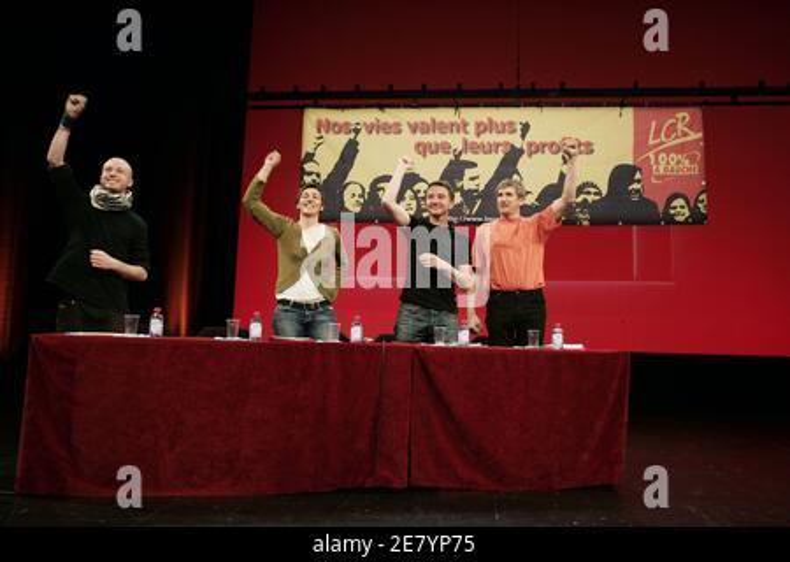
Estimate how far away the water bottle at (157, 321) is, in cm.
235.4
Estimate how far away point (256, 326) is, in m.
2.486
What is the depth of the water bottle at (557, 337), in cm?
259.2
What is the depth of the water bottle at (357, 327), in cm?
254.9
